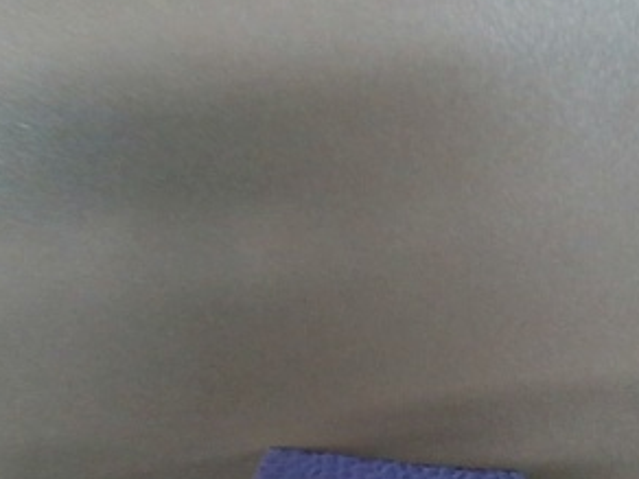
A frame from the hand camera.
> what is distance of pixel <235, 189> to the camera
around 17.7 cm
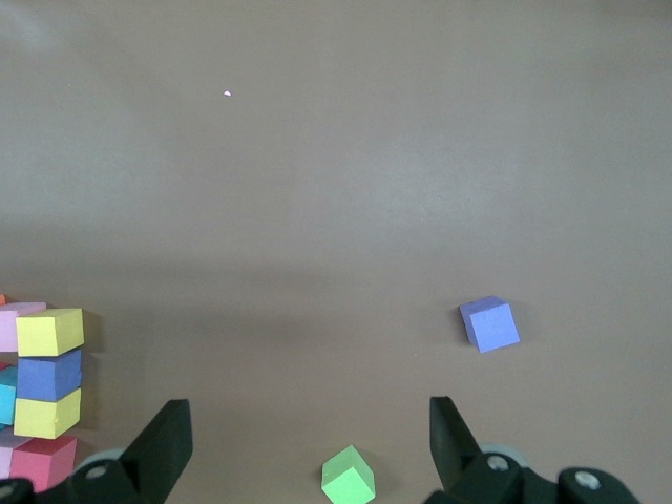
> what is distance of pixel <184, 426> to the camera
around 14.4 cm
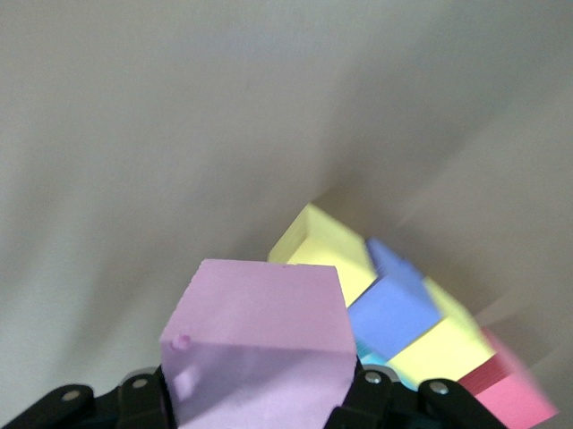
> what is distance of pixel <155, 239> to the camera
around 31.0 cm
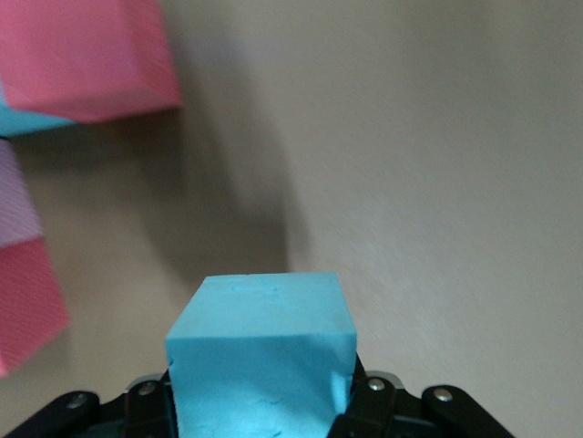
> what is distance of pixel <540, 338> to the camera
around 23.9 cm
